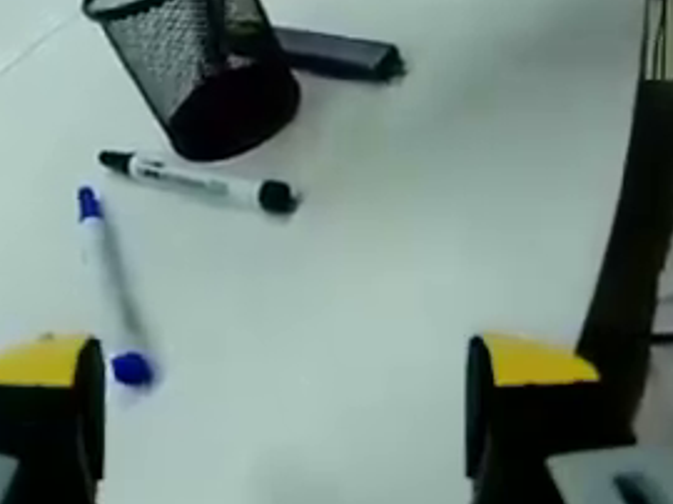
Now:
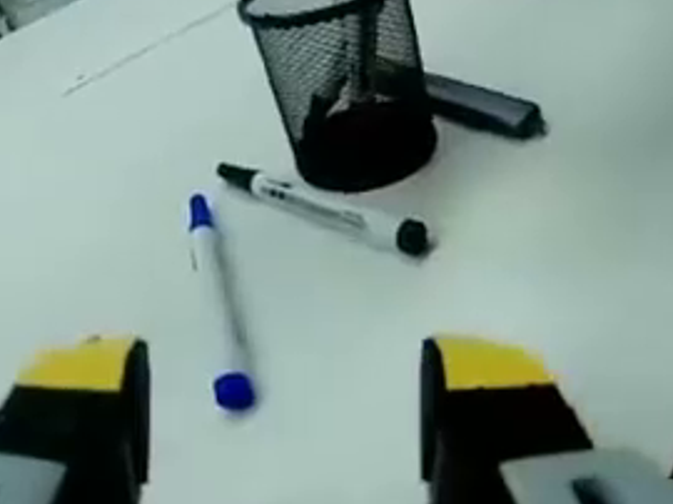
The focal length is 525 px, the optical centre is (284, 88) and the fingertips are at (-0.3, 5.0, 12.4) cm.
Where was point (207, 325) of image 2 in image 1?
[103, 311]
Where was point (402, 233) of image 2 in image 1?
[264, 194]
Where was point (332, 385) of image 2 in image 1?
[220, 352]
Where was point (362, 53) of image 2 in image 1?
[211, 23]
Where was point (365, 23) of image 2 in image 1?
out of view
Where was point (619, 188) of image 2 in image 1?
[480, 119]
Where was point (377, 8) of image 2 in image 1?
out of view
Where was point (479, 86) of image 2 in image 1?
[334, 34]
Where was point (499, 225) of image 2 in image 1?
[366, 172]
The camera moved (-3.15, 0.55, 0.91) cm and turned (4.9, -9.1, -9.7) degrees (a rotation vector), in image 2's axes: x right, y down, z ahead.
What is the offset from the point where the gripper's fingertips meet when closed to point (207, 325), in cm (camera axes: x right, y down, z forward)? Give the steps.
In image 1: (103, 311)
Lens distortion: too large to triangulate
Estimated depth ≈ 19.3 cm
Right of the camera ≈ -3.1 cm
Down from the camera ≈ 9.5 cm
From the fingertips = (right, down, depth) − fingertips = (-3.1, 9.5, 19.3) − (-0.3, 5.0, 12.4) = (-2.8, 4.5, 6.9) cm
Between the fingers? no
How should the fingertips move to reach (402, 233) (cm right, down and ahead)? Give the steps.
In image 1: (264, 194)
Lens distortion: too large to triangulate
Estimated depth ≈ 20.9 cm
Right of the camera ≈ 4.9 cm
Down from the camera ≈ 6.0 cm
From the fingertips = (right, down, depth) − fingertips = (4.9, 6.0, 20.9) − (-0.3, 5.0, 12.4) = (5.2, 1.0, 8.5) cm
Between the fingers? no
